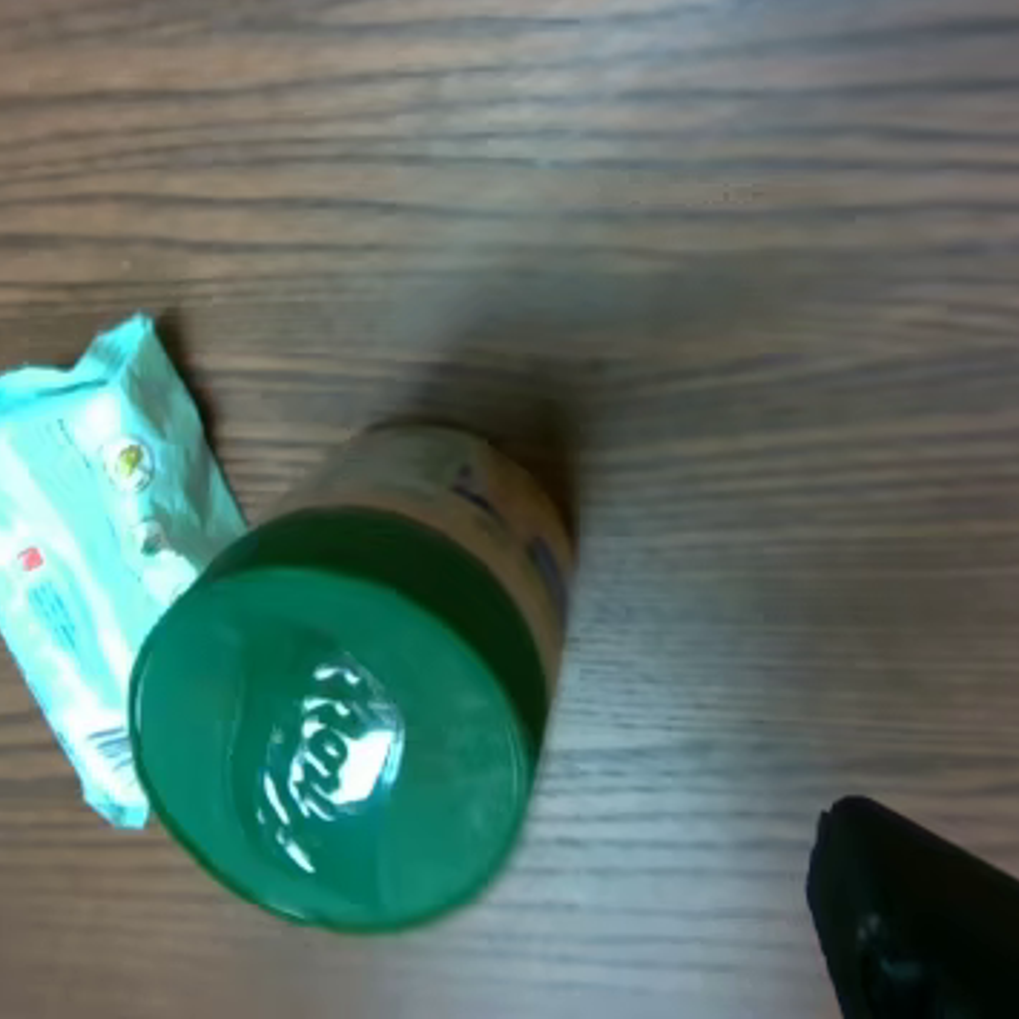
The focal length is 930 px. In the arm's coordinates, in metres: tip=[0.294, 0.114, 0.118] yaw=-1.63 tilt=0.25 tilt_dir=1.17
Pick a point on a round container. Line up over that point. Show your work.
Round container: pixel (348, 661)
Spot straight below the gripper: (453, 657)
Error right in the picture ~ -0.015 m
Error up in the picture ~ -0.003 m
Picture right, in the arm's axes = (cos(yaw), sin(yaw)) = (cos(-1.63), sin(-1.63)) = (-0.059, -0.998)
Picture up, in the arm's axes = (-sin(yaw), cos(yaw)) = (0.998, -0.059)
Move = error right * picture right + error up * picture up = -0.015 * (-0.059, -0.998) + (-0.003) * (0.998, -0.059) = (-0.002, 0.015) m
Goal = tip + move = (0.294, 0.114) + (-0.002, 0.015) = (0.292, 0.129) m
Distance to move = sqrt((-0.002)**2 + 0.015**2) = 0.015 m
Lined up to begin with (within 0.02 m)? 0.015 < 0.02, so yes
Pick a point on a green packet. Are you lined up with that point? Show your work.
Green packet: pixel (61, 463)
Spot straight below the gripper: (453, 657)
Error right in the picture ~ -0.097 m
Error up in the picture ~ 0.003 m
Picture right, in the arm's axes = (cos(yaw), sin(yaw)) = (cos(-1.63), sin(-1.63)) = (-0.059, -0.998)
Picture up, in the arm's axes = (-sin(yaw), cos(yaw)) = (0.998, -0.059)
Move = error right * picture right + error up * picture up = -0.097 * (-0.059, -0.998) + 0.003 * (0.998, -0.059) = (0.009, 0.097) m
Goal = tip + move = (0.294, 0.114) + (0.009, 0.097) = (0.303, 0.211) m
Distance to move = sqrt(0.009**2 + 0.097**2) = 0.097 m
Lined up (within 0.02 m)? 0.097 >= 0.02, so no
